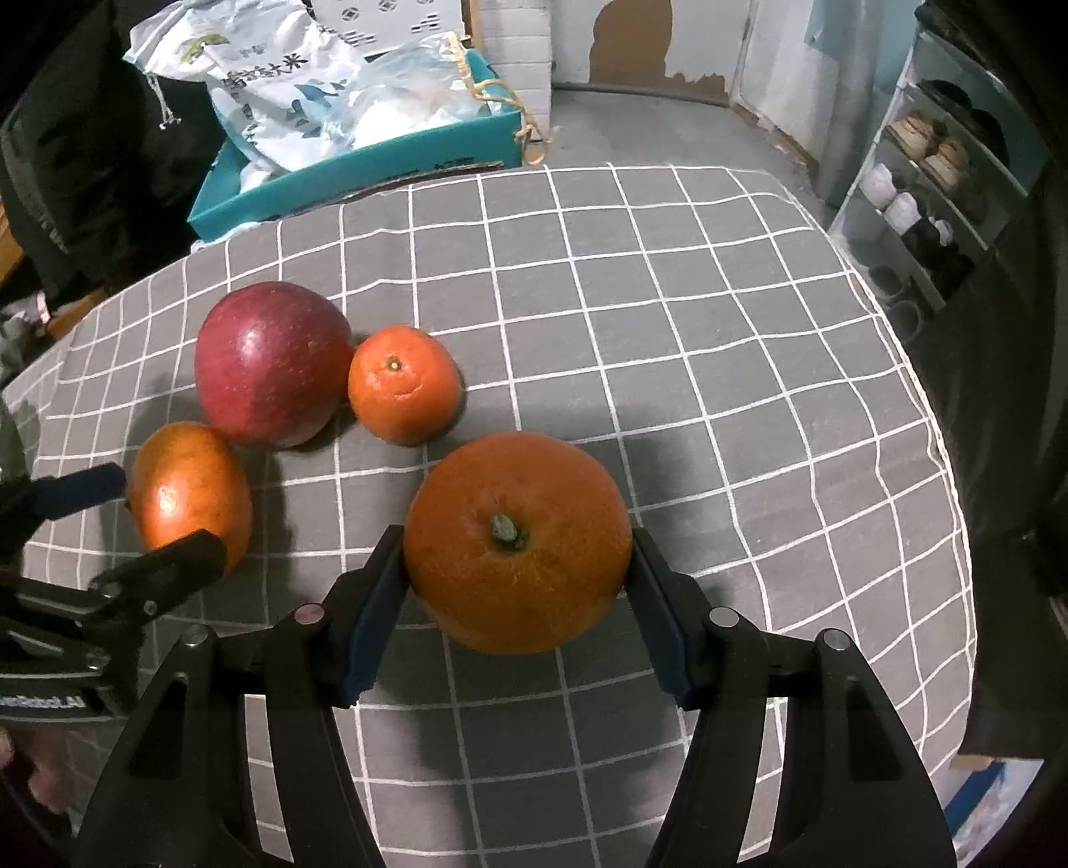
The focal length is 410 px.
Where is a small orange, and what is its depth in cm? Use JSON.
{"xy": [404, 384], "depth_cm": 14.0}
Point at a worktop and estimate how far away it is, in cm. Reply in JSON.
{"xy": [701, 321], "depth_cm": 18.2}
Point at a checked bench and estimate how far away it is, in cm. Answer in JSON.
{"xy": [735, 334], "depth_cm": 17.6}
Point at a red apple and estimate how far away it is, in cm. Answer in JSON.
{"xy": [274, 361], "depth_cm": 11.8}
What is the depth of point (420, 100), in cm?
30.6
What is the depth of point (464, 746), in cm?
11.8
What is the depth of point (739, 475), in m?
0.15
